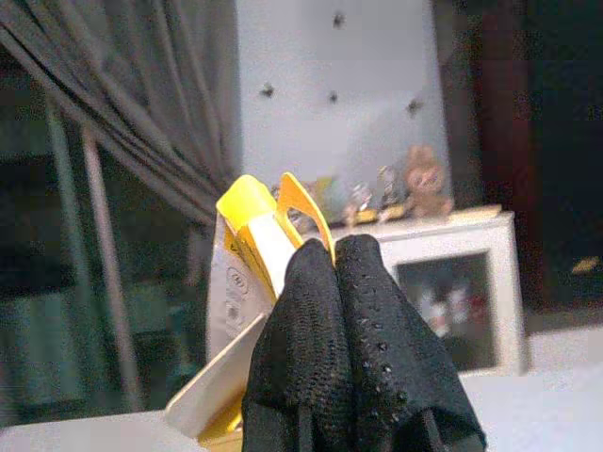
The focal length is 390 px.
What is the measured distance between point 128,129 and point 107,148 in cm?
8.8

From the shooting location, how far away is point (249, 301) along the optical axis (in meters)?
0.152

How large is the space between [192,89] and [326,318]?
120.8cm

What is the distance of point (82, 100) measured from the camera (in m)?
1.149

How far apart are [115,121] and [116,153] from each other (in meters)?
0.096

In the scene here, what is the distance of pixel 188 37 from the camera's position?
1.132 m

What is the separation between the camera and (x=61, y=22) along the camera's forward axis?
1.126 meters

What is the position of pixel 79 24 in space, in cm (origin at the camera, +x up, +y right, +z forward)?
(57.6, -65.4, 110.0)

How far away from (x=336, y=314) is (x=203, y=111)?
1176mm

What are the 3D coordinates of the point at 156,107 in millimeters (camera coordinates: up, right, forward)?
(354, -457, 1174)

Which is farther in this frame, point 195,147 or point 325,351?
point 195,147

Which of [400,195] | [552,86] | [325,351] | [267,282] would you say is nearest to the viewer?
[325,351]

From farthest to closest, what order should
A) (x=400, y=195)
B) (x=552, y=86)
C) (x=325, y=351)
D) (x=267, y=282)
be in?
(x=400, y=195), (x=552, y=86), (x=267, y=282), (x=325, y=351)

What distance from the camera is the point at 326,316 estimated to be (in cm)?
6.6

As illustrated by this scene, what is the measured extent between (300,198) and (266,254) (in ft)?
0.078

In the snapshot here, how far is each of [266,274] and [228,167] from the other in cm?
110.1

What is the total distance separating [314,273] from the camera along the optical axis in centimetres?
7.7

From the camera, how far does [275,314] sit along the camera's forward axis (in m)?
0.072

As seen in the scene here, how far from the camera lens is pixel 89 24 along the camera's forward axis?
3.686 feet

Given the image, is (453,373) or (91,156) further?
(91,156)

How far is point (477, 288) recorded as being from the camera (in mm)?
977

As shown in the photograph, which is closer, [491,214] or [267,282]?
[267,282]

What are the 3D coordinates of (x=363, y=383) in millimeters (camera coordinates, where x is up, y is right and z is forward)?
(-25, 9, 58)
